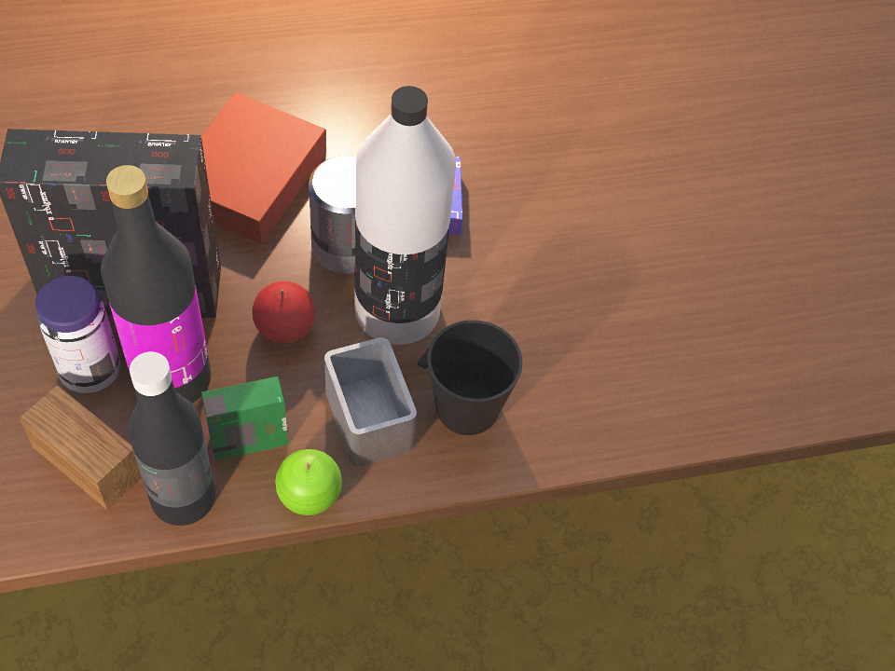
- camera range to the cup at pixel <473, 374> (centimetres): 124
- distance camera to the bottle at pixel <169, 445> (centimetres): 102
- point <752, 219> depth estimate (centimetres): 138
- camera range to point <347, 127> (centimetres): 142
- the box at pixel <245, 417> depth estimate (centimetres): 113
